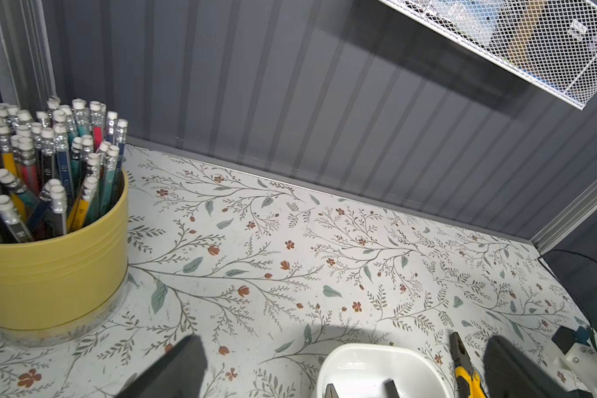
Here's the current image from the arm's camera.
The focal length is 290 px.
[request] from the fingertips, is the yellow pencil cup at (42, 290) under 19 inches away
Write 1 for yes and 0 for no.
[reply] 1
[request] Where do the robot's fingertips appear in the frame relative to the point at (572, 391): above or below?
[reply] above
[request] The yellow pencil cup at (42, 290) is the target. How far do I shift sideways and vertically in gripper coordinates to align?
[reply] 9.2 inches to the left / 3.3 inches down
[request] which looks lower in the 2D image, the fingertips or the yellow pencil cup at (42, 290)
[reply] the fingertips
